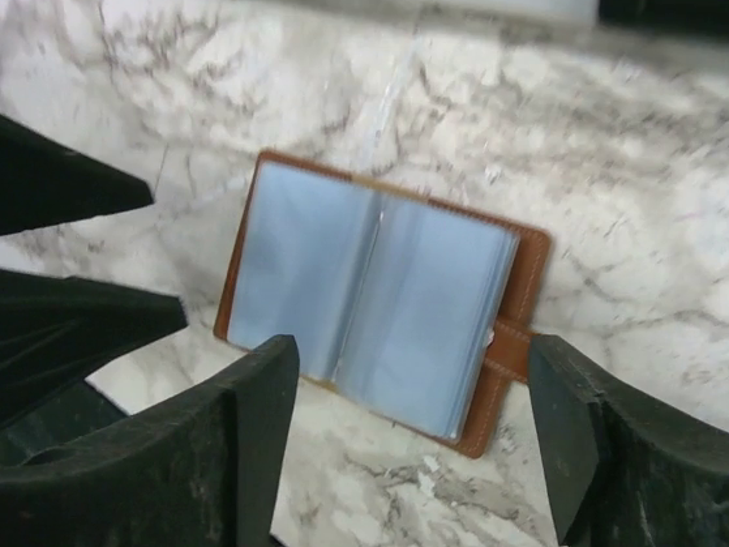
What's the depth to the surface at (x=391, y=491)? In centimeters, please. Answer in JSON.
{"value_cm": 26.7}
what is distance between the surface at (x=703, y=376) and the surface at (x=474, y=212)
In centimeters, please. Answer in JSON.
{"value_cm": 11.6}
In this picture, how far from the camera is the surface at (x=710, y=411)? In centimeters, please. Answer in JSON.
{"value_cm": 20.1}
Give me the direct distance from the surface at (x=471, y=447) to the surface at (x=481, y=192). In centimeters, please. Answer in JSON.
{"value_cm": 11.1}
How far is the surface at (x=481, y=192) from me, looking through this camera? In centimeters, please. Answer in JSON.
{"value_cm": 24.8}
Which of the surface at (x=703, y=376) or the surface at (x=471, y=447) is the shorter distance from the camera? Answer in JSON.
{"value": "surface at (x=703, y=376)"}
